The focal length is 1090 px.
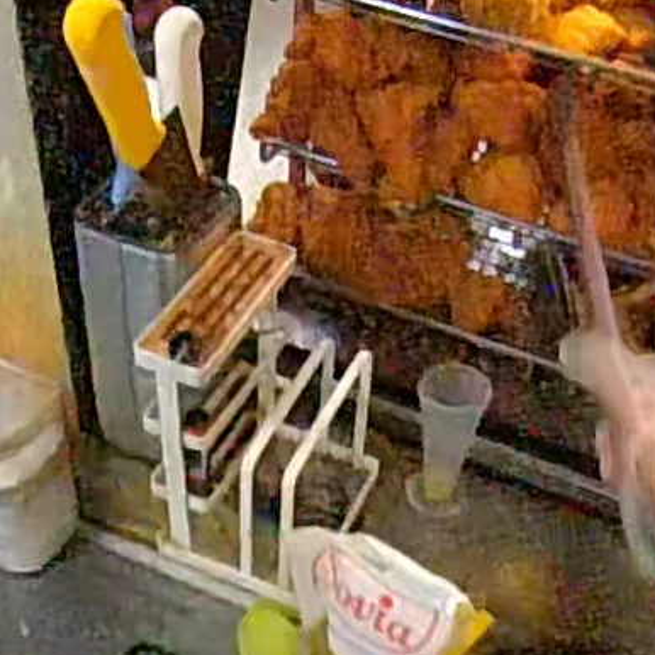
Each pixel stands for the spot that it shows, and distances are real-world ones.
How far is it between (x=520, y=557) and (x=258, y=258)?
0.314 meters

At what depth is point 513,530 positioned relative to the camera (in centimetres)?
85.9

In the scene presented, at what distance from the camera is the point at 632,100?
866mm

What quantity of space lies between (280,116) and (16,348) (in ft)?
0.970

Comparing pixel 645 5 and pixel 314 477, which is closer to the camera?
pixel 645 5

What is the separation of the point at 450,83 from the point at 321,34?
0.393ft

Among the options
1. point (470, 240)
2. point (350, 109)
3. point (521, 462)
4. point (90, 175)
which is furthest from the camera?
point (470, 240)

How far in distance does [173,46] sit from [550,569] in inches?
19.03

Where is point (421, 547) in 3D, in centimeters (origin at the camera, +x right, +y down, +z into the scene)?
(7.8, 18.0, 89.8)

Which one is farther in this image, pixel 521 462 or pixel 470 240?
pixel 470 240

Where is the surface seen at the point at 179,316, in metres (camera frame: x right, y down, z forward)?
(-0.098, -0.008, 0.733)

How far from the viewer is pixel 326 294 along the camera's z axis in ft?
3.326

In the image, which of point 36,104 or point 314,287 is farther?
point 314,287

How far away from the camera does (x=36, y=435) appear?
89.8 centimetres

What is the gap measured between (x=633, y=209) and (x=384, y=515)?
12.91 inches

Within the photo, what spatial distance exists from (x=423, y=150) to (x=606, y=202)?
0.545 feet

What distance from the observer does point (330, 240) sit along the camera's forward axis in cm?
102.3

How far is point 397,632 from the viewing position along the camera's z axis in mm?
683

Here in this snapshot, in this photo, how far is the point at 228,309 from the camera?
740mm

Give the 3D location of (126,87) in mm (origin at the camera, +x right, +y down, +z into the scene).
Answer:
(-113, -137, 623)

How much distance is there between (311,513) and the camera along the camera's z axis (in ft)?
2.975

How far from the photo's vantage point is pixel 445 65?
914mm

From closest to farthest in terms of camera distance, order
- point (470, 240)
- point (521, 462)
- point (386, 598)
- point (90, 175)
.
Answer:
point (386, 598) < point (90, 175) < point (521, 462) < point (470, 240)
